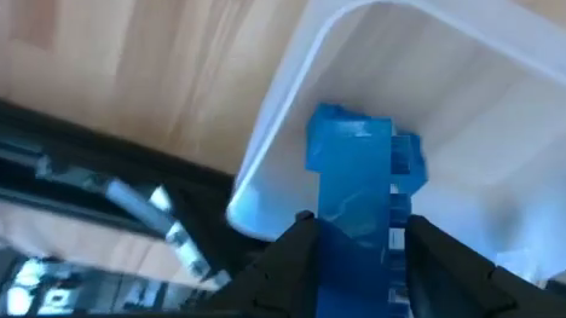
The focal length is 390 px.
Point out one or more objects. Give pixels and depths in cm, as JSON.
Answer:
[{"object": "blue block", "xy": [353, 202], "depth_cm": 9.6}]

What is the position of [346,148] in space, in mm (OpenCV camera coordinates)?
(17, -3, 101)

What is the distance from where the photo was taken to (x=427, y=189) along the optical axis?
235 mm

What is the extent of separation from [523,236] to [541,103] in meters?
0.082

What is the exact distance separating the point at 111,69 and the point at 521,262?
0.249m

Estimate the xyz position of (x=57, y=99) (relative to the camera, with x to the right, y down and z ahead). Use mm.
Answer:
(-115, -30, 213)

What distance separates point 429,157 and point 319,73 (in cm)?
9.0

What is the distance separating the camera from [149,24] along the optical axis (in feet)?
0.577

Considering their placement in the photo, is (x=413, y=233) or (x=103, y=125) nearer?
(x=413, y=233)

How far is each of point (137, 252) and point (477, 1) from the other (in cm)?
29.0

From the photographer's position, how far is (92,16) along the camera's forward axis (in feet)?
0.574

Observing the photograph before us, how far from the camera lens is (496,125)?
205 millimetres

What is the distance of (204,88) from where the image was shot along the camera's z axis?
0.664 feet

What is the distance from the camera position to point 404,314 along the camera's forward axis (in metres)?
0.091

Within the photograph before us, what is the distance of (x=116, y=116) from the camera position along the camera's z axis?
0.723 ft

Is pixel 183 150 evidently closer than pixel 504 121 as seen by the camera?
No

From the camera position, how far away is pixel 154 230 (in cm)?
26.2
